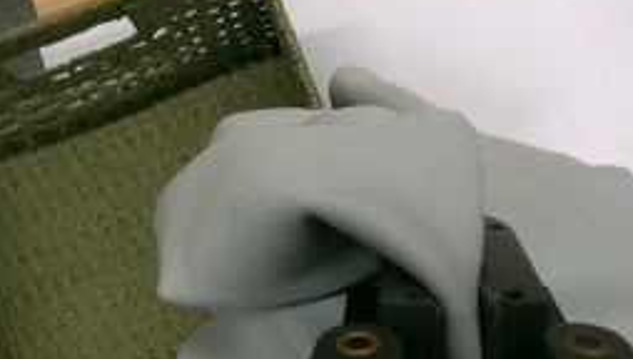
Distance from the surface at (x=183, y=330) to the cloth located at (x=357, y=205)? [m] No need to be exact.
Best guess: 0.33 m.
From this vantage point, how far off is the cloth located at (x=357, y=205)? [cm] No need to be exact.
I'd estimate 9 cm.
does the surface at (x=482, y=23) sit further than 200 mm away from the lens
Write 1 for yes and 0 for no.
1
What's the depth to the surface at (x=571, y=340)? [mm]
Close to 68 mm.
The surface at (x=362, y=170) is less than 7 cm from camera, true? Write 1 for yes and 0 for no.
0
